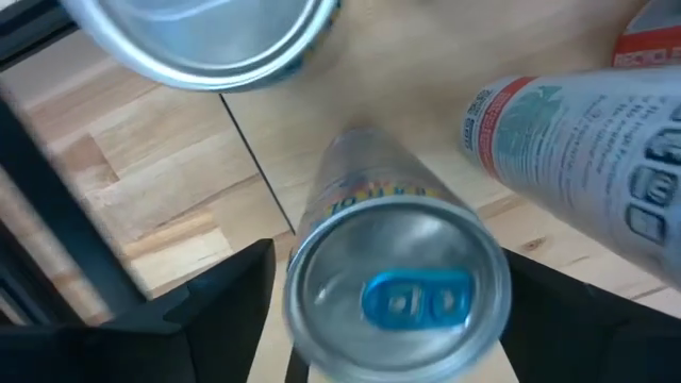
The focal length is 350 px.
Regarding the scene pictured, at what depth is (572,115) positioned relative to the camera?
10.3 centimetres

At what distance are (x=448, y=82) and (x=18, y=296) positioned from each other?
0.344 metres

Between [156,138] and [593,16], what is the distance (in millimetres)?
274

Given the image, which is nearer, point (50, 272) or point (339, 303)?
point (339, 303)

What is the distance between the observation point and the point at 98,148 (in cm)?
24.5

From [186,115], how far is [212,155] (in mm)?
32

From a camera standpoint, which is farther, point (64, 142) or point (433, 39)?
point (64, 142)

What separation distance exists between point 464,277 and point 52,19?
0.902 ft

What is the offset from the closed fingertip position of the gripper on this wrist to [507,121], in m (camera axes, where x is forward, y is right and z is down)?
(0.031, 0.057, -0.049)

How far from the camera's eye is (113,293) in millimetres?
280

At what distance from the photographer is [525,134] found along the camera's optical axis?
0.125 meters

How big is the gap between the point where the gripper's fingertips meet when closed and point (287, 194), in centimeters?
11.1

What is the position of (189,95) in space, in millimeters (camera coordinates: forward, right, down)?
(233, -105, -68)

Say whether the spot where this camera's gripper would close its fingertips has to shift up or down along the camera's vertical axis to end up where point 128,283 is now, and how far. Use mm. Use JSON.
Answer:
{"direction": "down", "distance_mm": 52}

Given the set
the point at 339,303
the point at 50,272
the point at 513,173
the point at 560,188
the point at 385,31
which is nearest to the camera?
the point at 339,303

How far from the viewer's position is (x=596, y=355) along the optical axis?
62 millimetres

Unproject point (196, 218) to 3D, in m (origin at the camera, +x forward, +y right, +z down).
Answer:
(0.260, -0.111, 0.017)

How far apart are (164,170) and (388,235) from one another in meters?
0.226

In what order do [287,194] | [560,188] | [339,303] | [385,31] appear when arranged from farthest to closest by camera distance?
[287,194], [385,31], [560,188], [339,303]

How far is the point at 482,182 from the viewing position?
9.86 inches

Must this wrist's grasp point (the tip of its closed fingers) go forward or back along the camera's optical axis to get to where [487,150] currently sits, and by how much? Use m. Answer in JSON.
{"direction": "forward", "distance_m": 0.046}

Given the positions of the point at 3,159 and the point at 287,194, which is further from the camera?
the point at 3,159

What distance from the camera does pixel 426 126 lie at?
194 mm

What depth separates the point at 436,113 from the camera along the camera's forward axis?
0.631 ft

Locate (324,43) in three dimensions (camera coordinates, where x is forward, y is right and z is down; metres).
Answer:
(0.184, -0.010, -0.082)

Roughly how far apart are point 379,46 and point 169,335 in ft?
0.562

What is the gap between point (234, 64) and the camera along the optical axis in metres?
0.062
